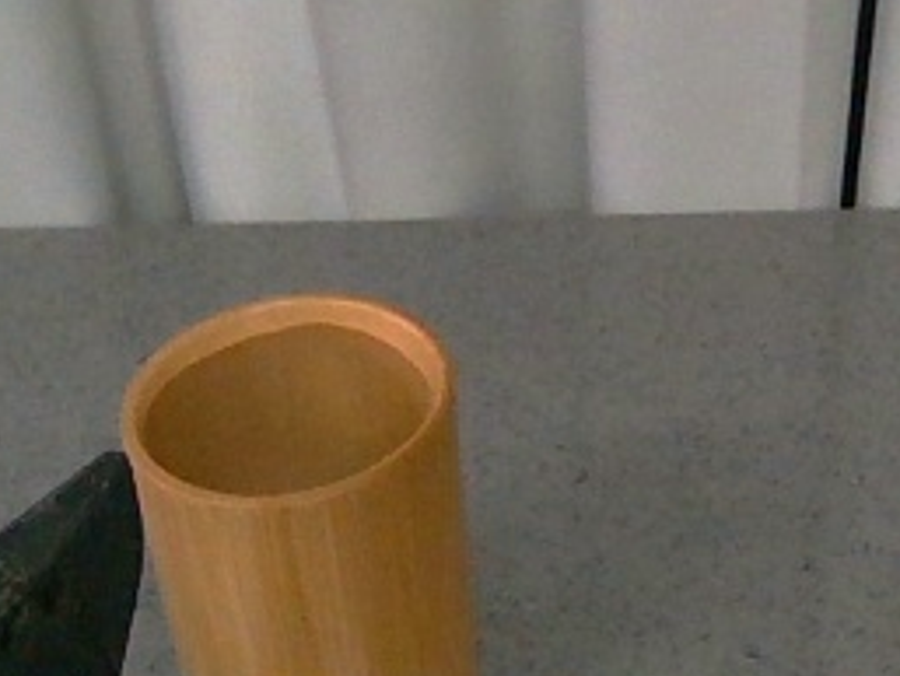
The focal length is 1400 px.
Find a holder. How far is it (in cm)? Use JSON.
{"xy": [302, 569], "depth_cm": 31.7}
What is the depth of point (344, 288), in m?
0.61
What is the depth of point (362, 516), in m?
0.32
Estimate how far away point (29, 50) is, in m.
0.62
